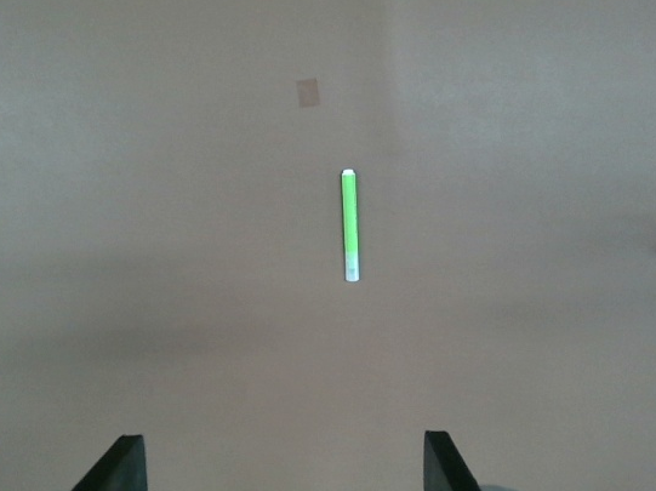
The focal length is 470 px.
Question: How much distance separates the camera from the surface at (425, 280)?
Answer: 58.1 centimeters

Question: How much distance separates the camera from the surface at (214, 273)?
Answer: 56.4 centimeters

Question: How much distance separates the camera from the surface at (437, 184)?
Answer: 56.4 centimeters

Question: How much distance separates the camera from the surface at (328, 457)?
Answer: 61.1 centimeters

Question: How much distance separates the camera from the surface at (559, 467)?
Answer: 63.3 centimeters

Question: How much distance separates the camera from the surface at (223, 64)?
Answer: 52.9 centimeters

